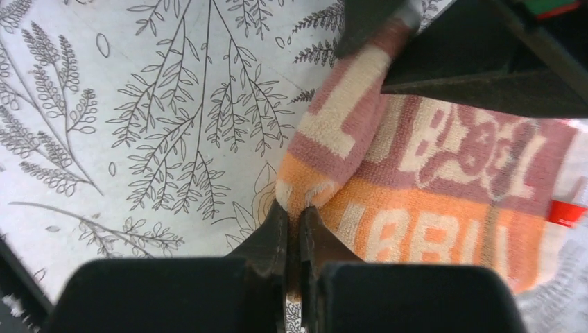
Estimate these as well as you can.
I need the approach-axis distance from the fingertips to the towel at (423,173). -> about 20 millimetres
Tool tip moves 10 millimetres along its heading. Still short of the red tag at (566,213) afterwards? -> yes
Sideways, where's the red tag at (566,213) compared to the fingertips? -> right: 180 millimetres
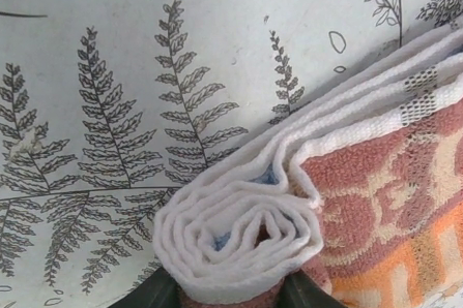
I need the approach-axis distance from the fingertips to the towel at (372,196). -> about 17 millimetres
Sideways, where's the towel at (372,196) compared to the fingertips? -> right: 48 millimetres
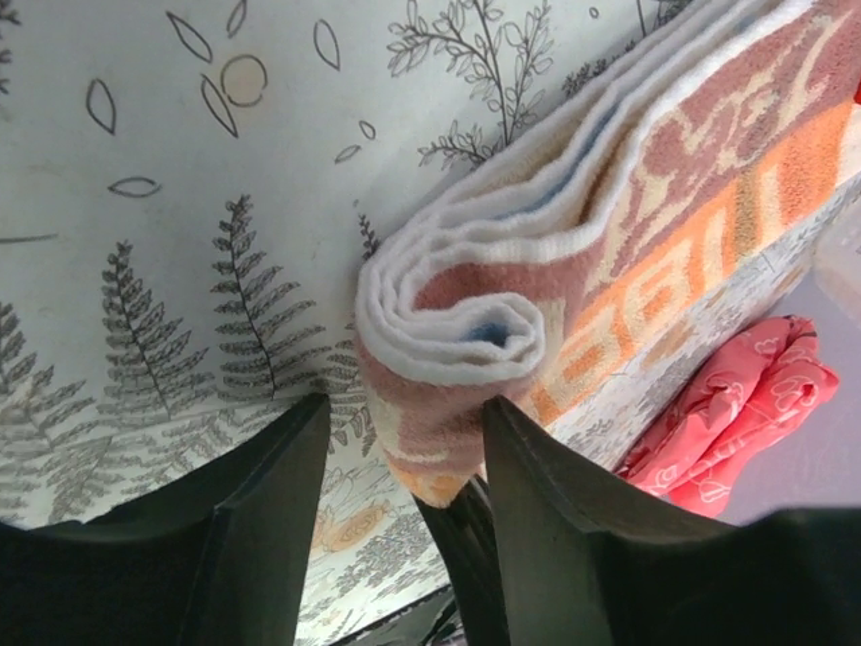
I need the approach-axis distance from the fingertips to the towel at (530,279). -> about 16 millimetres
Sideways, where's the towel at (530,279) compared to the fingertips? -> right: 30 millimetres
